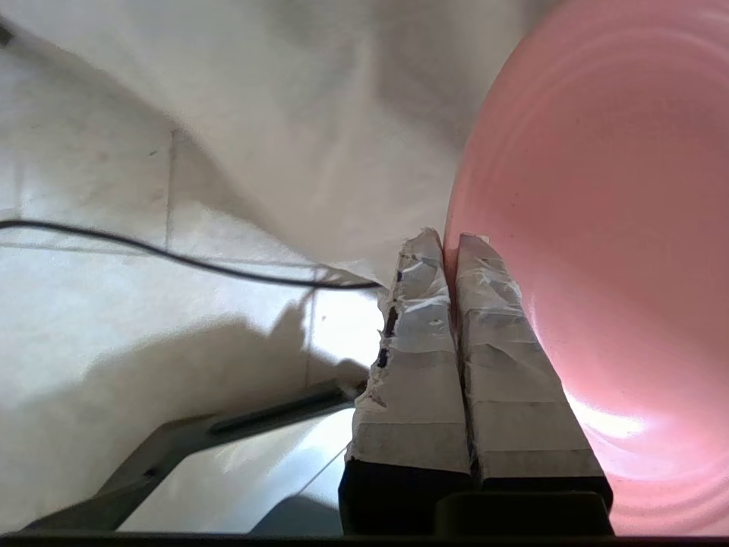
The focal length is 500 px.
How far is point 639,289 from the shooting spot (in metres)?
0.174

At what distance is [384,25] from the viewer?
194 millimetres

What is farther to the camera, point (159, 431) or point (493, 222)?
point (159, 431)

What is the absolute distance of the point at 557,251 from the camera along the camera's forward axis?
0.166 metres

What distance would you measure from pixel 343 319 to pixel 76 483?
377 mm

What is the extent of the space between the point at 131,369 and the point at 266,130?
0.486 metres

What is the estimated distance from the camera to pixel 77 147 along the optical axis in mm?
589

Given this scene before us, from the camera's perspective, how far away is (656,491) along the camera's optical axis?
169 mm

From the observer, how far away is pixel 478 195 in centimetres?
14.8

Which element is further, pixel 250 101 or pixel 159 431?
pixel 159 431

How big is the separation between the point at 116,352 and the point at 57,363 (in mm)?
62

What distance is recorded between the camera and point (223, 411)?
660 millimetres

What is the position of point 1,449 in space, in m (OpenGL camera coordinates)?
(-0.414, -0.202, -0.600)

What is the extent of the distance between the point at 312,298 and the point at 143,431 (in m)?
0.264

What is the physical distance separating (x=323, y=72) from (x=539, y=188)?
0.329ft

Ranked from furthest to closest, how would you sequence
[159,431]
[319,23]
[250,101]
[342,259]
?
[159,431], [342,259], [250,101], [319,23]

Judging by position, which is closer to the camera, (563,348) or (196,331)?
(563,348)

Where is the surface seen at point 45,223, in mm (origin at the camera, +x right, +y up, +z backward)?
(-357, 56, -589)

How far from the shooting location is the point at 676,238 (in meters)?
0.176

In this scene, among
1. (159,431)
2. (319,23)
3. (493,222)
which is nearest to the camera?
(493,222)

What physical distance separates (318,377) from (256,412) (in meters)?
0.234

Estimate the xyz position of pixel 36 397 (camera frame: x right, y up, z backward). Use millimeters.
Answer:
(-378, -144, -604)

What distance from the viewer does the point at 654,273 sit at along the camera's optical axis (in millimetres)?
175
